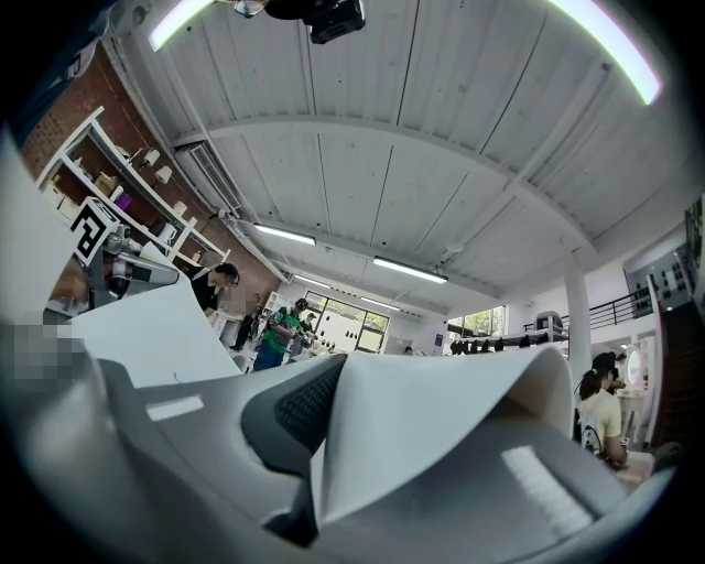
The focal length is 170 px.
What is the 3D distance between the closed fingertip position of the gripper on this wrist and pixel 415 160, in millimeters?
1735

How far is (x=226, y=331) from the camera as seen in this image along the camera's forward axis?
3.65 metres

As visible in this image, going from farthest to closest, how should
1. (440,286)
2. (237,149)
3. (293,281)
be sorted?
(293,281)
(440,286)
(237,149)

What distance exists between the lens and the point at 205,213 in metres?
2.60

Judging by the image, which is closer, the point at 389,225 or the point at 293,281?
the point at 389,225

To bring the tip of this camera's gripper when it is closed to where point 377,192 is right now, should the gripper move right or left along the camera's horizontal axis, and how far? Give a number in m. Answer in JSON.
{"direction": "right", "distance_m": 0.311}

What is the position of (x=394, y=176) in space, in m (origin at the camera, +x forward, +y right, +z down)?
(1.529, 0.450, -1.024)

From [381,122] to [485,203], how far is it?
4.166ft

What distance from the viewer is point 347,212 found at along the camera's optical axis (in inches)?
89.36

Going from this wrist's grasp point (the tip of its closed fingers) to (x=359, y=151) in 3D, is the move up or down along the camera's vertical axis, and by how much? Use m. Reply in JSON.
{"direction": "up", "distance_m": 1.271}

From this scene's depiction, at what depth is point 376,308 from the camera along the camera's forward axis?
528.7cm

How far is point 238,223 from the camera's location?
3494mm

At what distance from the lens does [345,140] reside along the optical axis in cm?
132.6

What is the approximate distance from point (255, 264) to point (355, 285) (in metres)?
3.12

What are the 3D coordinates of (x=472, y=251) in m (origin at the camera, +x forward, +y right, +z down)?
(2.060, 1.723, -0.359)

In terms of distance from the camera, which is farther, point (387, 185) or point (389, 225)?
point (389, 225)

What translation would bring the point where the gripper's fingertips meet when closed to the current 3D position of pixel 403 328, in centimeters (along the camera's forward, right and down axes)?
(500.0, 170.6, 162.0)

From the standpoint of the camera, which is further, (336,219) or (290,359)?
(336,219)

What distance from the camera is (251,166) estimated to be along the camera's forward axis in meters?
1.89

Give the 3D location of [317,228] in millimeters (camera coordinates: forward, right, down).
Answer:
(2891, -592, -865)

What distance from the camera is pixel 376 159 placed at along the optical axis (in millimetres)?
1422

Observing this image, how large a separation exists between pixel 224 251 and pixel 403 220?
13.002 ft

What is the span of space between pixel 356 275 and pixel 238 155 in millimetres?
3476

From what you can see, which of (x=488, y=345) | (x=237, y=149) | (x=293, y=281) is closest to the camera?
(x=237, y=149)

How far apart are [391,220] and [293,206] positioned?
1567mm

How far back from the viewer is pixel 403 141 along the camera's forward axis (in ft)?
3.33

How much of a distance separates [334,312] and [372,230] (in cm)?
343.0
